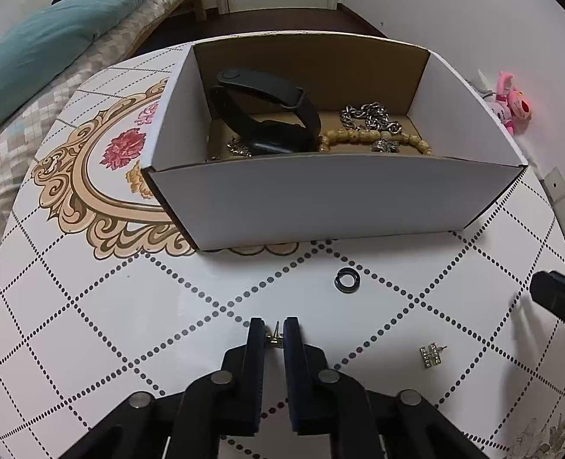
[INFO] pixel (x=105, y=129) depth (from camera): 8.0 inches
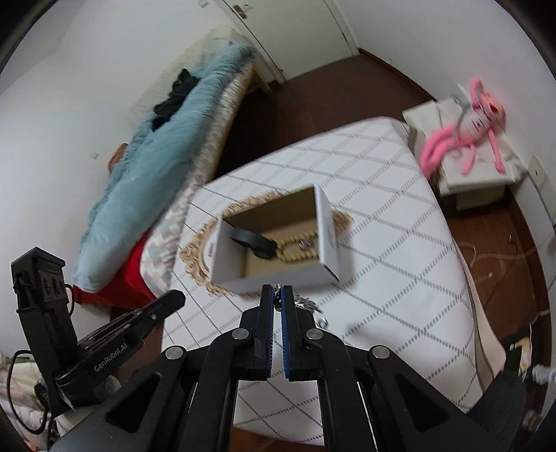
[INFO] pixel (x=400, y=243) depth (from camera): 10.0 inches
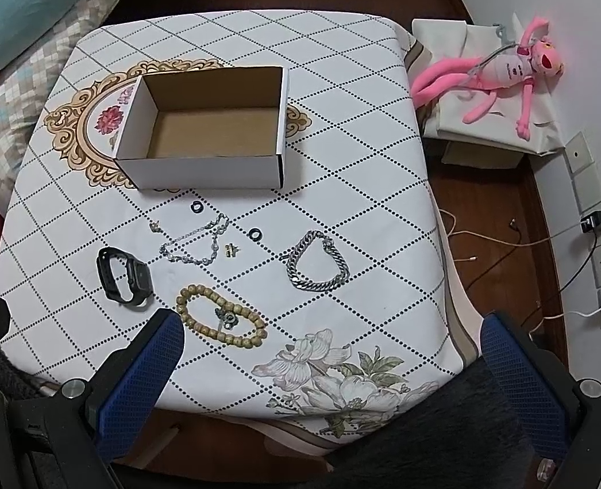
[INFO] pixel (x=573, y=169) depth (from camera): 24.7 inches
